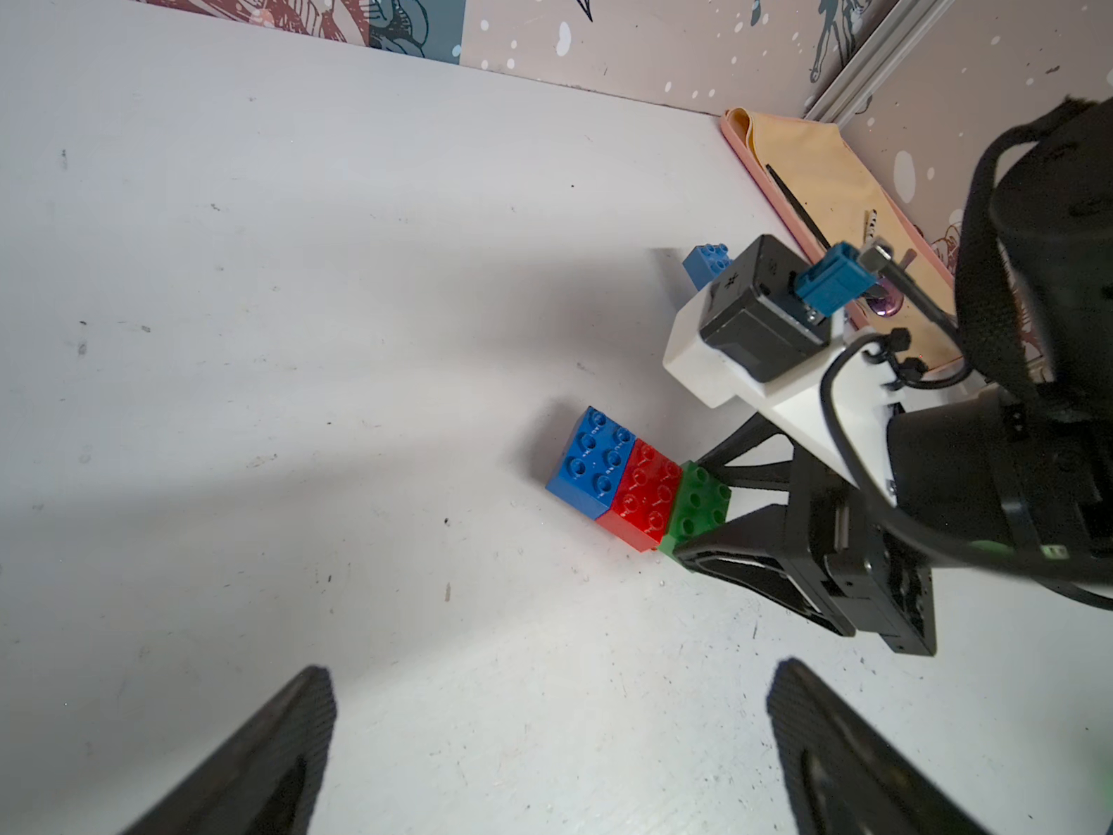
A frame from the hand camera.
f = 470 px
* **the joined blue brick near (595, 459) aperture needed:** 3 cm
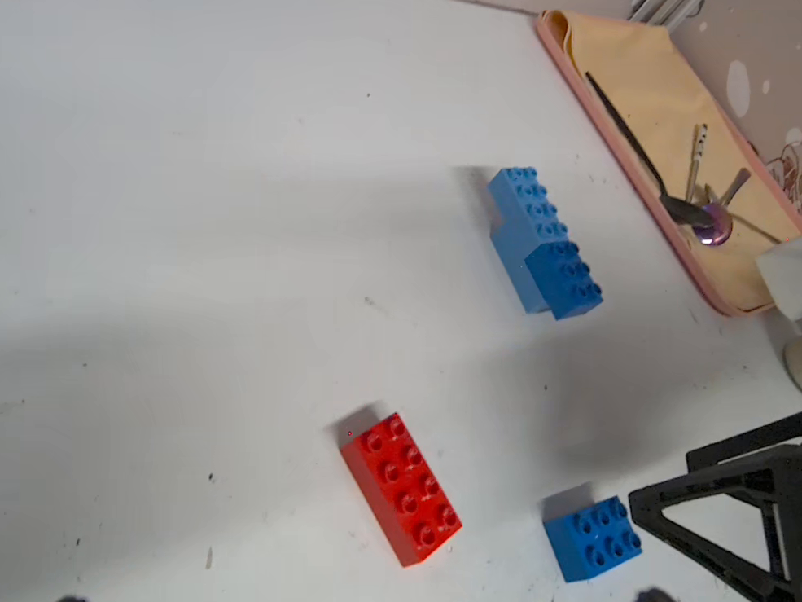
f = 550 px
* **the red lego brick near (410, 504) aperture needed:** 3 cm
